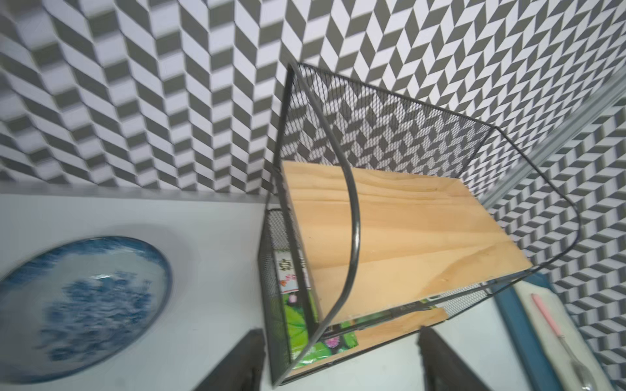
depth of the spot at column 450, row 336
about 370 mm
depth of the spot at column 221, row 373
about 65 mm
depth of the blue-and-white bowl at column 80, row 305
about 211 mm
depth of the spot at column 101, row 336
about 206 mm
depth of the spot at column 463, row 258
about 231 mm
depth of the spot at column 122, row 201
about 310 mm
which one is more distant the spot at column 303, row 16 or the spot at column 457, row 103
the spot at column 457, row 103
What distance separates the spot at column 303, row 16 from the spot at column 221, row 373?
about 319 mm
